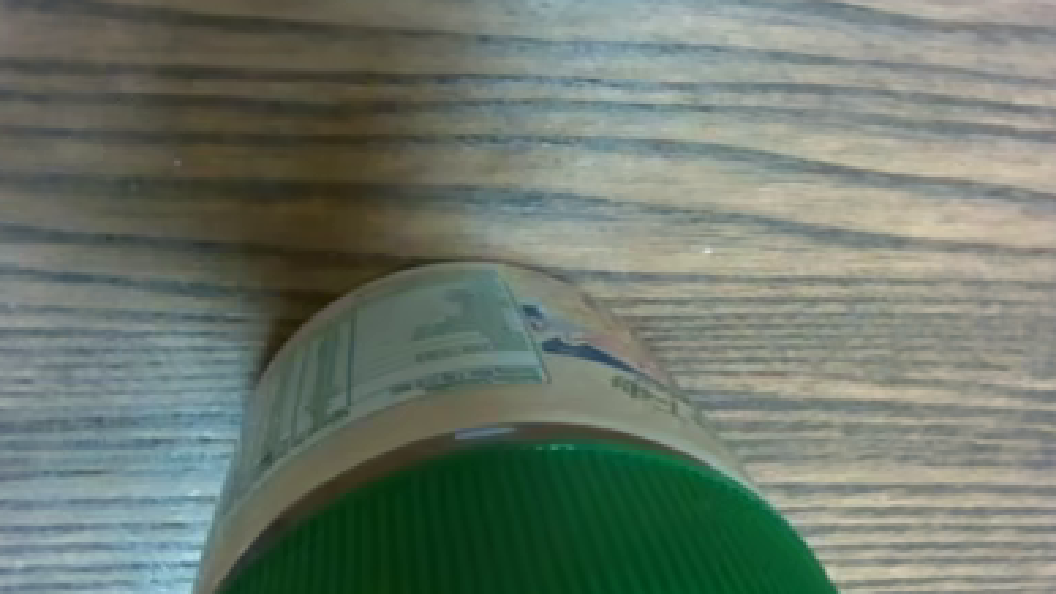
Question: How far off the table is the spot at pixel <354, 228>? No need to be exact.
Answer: Approximately 0cm

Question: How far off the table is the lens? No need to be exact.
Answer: Approximately 13cm

